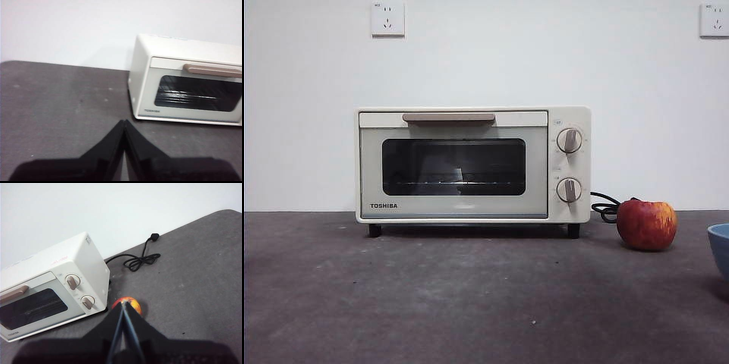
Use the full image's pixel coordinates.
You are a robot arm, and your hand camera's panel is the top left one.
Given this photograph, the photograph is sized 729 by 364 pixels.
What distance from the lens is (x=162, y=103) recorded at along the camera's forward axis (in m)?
0.439

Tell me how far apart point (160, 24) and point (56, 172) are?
2.327 ft

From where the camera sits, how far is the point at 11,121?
41.3 cm

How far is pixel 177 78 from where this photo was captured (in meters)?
0.404

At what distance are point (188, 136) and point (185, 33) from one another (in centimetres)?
43.9

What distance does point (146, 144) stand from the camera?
0.301 feet

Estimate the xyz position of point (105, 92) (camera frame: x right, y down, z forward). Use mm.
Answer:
(-63, 6, 589)

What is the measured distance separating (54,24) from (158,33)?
0.408 metres

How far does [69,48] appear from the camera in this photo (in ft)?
2.295

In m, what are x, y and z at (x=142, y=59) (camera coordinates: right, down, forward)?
(0.046, -0.077, 0.423)

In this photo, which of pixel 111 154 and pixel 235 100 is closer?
pixel 111 154

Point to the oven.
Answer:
(187,90)

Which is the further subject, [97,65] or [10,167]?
[97,65]

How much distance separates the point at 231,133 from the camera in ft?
1.627

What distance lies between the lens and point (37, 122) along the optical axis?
1.383 ft

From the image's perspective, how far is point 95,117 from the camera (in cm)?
47.0

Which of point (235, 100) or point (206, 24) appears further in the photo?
point (206, 24)

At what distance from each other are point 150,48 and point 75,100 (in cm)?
27.6
